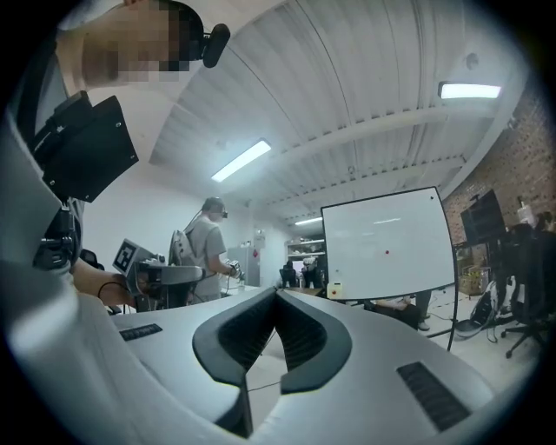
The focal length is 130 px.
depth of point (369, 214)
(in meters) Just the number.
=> 1.19
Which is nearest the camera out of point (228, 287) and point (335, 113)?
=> point (335, 113)
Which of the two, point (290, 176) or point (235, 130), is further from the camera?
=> point (290, 176)
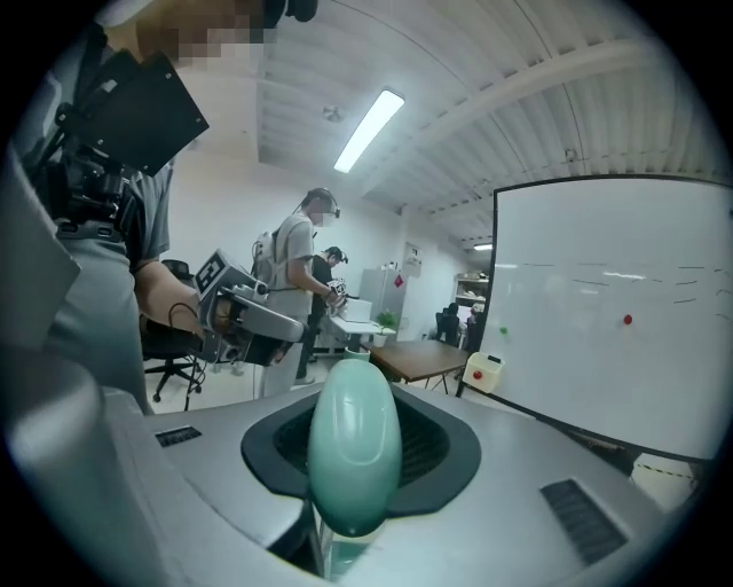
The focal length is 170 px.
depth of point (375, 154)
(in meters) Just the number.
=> 2.24
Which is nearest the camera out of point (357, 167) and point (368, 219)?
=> point (357, 167)
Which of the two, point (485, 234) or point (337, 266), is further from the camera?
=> point (485, 234)
